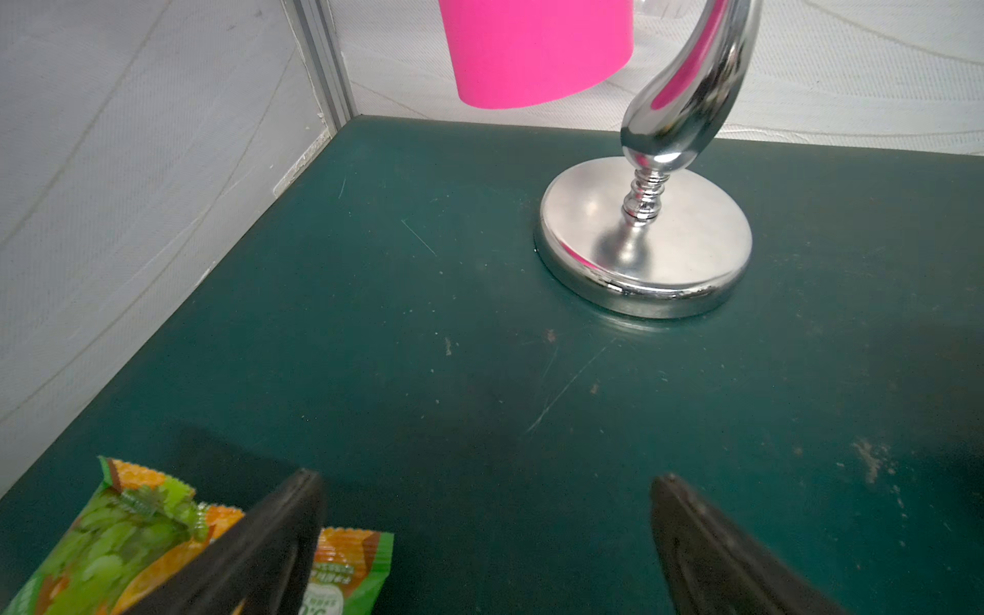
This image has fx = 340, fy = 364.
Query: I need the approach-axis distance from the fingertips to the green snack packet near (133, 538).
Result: about 1.2 cm
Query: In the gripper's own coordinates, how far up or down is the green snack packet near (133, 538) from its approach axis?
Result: 4.0 cm down
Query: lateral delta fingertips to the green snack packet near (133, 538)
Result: 12.9 cm to the left
